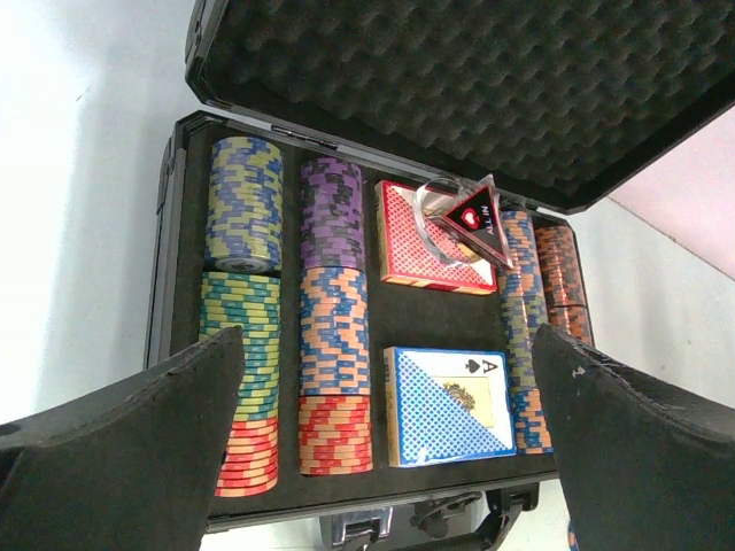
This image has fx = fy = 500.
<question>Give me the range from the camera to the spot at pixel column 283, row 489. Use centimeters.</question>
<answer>23.6</answer>
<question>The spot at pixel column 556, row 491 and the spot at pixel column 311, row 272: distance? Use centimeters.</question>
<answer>29.3</answer>
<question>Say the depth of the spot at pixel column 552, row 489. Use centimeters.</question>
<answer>40.0</answer>
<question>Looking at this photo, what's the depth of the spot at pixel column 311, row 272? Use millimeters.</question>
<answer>267</answer>
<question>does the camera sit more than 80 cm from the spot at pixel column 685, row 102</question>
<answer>nope</answer>
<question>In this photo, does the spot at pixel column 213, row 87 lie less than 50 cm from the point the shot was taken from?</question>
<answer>yep</answer>
